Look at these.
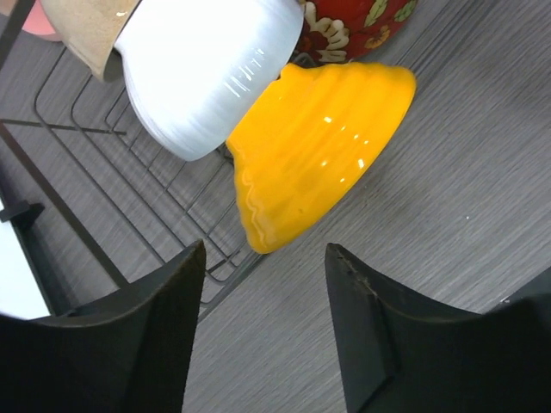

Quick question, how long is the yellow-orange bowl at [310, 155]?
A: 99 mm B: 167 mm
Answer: A
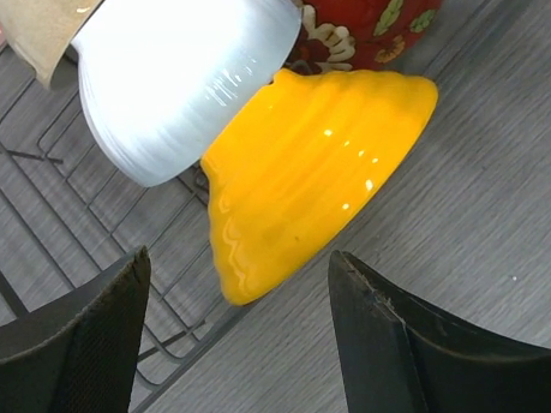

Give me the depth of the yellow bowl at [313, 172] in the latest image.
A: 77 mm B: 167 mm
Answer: B
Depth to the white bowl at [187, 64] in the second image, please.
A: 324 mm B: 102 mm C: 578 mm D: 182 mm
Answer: D
